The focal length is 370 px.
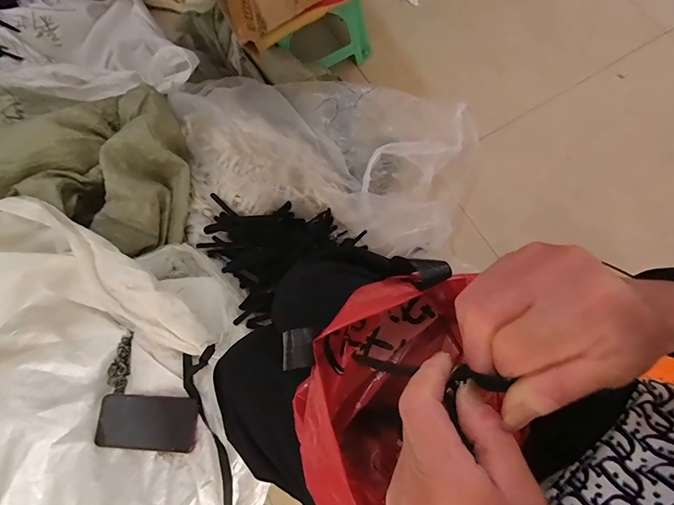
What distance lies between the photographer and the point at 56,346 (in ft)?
1.988

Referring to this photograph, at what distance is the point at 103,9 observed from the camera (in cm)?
99.9

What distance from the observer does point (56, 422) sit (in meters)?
0.564

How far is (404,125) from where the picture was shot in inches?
29.01

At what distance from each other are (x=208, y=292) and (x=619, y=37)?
107.0cm

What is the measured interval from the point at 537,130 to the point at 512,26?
0.908 ft

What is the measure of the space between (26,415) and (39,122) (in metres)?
0.452

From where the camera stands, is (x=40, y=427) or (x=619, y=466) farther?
(x=40, y=427)

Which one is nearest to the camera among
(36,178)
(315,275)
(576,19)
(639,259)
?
(315,275)

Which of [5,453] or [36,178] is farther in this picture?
[36,178]

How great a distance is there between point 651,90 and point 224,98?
2.949 feet

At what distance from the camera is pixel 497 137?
80.5 centimetres

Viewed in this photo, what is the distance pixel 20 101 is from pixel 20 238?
257 millimetres

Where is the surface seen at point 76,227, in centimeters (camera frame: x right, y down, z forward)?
(-40.1, -3.8, 56.6)

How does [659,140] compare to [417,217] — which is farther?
[659,140]

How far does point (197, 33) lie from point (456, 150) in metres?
0.708

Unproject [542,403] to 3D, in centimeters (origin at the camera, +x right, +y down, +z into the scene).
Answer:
(8.7, 6.4, 15.5)

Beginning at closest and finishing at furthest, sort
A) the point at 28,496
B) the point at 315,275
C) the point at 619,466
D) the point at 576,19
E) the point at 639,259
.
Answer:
the point at 619,466, the point at 315,275, the point at 28,496, the point at 639,259, the point at 576,19

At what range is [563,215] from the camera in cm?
76.3

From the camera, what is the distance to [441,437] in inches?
5.95

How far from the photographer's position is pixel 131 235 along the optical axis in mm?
661

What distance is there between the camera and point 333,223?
0.694 meters

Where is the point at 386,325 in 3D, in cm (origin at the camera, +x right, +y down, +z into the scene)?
(4.4, 6.6, 32.9)
